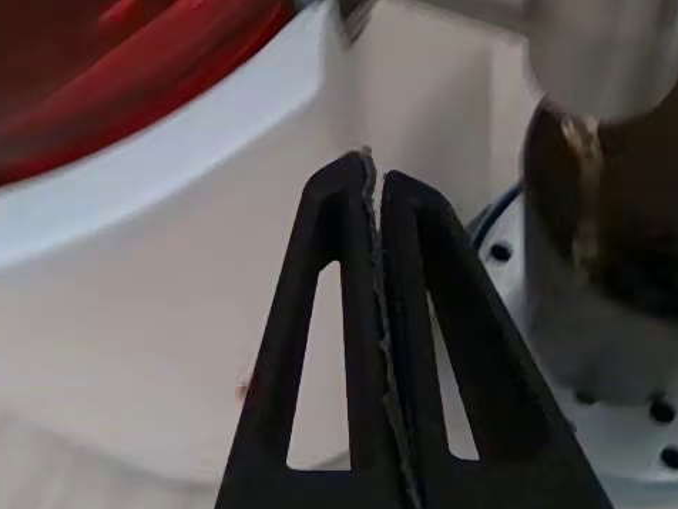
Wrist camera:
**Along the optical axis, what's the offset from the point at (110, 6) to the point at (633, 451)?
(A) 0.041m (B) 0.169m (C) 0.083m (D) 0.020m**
(B) 0.169m

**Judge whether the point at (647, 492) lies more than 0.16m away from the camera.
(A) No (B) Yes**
(B) Yes

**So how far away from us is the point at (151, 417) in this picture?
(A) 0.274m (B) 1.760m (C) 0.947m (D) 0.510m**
(A) 0.274m

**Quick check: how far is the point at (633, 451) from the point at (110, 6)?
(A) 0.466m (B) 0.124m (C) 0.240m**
(C) 0.240m

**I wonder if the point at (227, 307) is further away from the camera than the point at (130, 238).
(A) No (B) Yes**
(B) Yes

